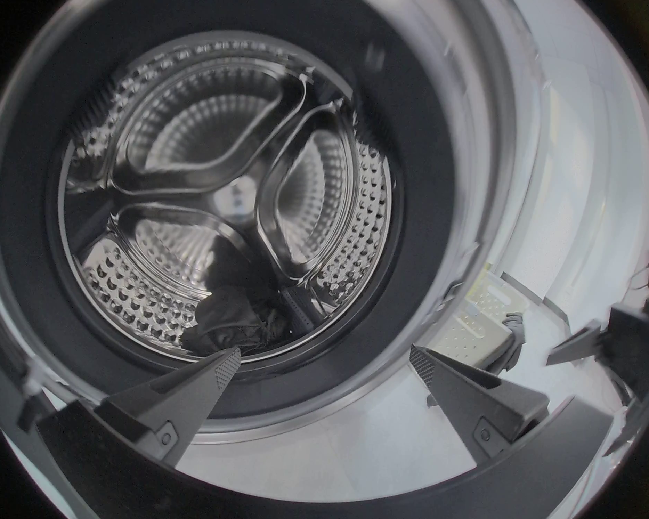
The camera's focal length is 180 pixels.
<question>Of the two, the spot at pixel (249, 322) and the steel drum at (301, 194), which is closest to the camera?</question>
<answer>spot at pixel (249, 322)</answer>
<question>Which is at a greater distance from the camera, the spot at pixel (200, 183) or the spot at pixel (447, 216)?</question>
<answer>spot at pixel (200, 183)</answer>
<question>Kindly provide the distance between the steel drum at (301, 194) and the spot at pixel (438, 233). Report lengths in centimetres.</question>
<answer>29.3</answer>
<question>Give the depth of the spot at pixel (400, 261) relative to the camera. Report lengths in centimetres.</question>
<answer>16.2</answer>
<question>Need the farther of the spot at pixel (180, 243) and the spot at pixel (209, 367) from the camera.</question>
<answer>spot at pixel (180, 243)</answer>
<question>How far would I have to move to get from the spot at pixel (209, 367) to the spot at pixel (447, 216) in a straight line? Report lengths in centimetres.</question>
<answer>15.9</answer>
